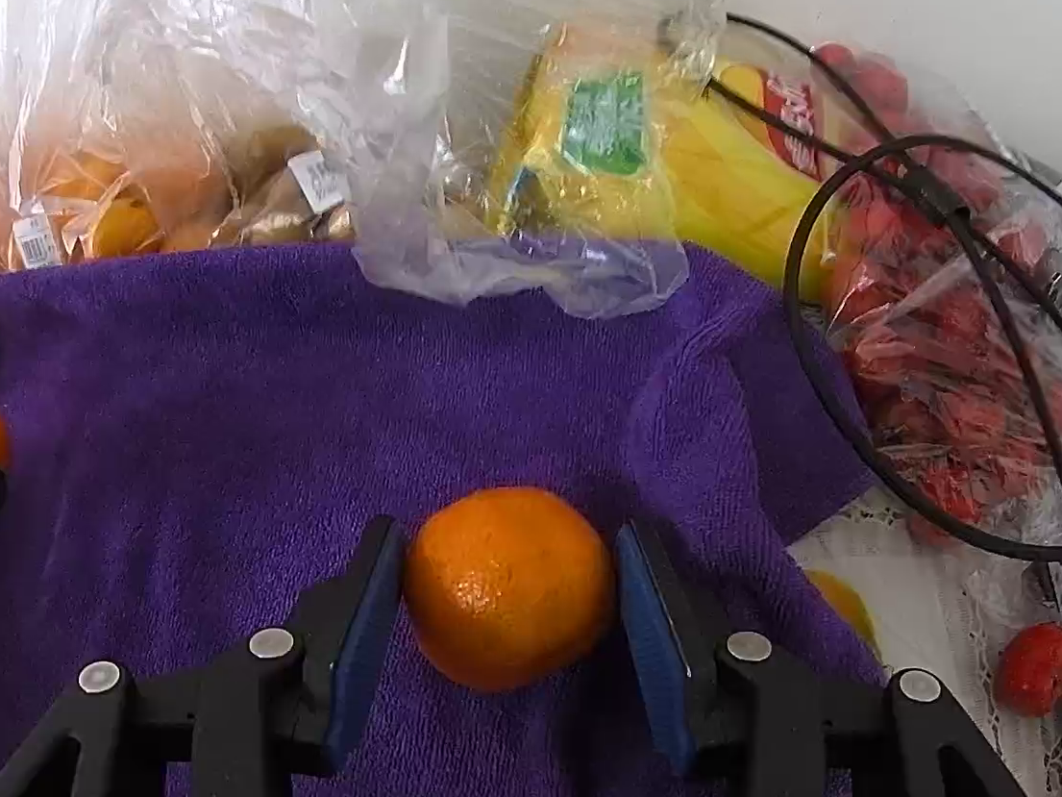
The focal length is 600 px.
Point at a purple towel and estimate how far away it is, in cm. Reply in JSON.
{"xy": [212, 419], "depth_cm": 17.4}
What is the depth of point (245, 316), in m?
0.184
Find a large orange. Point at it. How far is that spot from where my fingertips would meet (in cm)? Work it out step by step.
Where the fingertips would meet: pixel (515, 546), depth ≈ 12.9 cm
Large orange: pixel (506, 576), depth ≈ 10.1 cm
Ahead = object depth − fingertip depth = 10.1 − 12.9 = -2.8 cm
Right of the fingertips ≈ -0.2 cm
Down from the fingertips ≈ -0.2 cm
Distance = √(ahead² + right² + down²) = √((-2.8)² + (-0.2)² + (-0.2)²) = 2.8 cm
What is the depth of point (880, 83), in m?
0.183
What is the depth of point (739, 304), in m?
0.137
